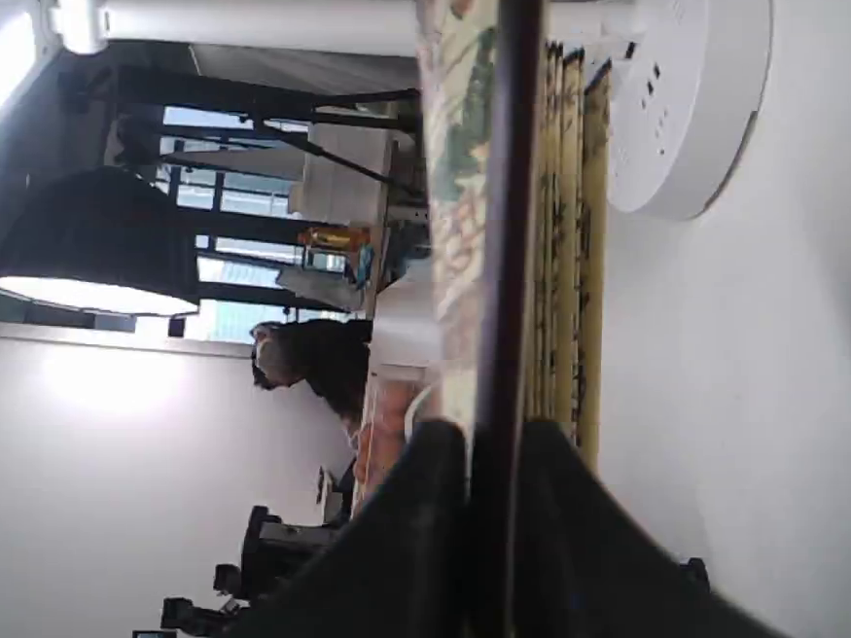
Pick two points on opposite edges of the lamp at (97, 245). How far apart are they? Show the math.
Physical span ≈ 59.7 cm
Edge pixels: (92, 311), (104, 169)
Span in pixels = √((104 − 92)² + (311 − 169)²) = 143 px
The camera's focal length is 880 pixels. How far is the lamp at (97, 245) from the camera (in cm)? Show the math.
Depth = focal length × physical span ÷ span in pixels = 880 × 59.7 ÷ 143 = 367.4 cm
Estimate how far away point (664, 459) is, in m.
0.47
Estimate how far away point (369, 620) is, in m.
0.07
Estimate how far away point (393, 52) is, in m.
0.45
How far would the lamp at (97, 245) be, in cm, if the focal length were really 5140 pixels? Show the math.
Depth = focal length × physical span ÷ span in pixels = 5140 × 59.7 ÷ 143 = 2145.9 cm
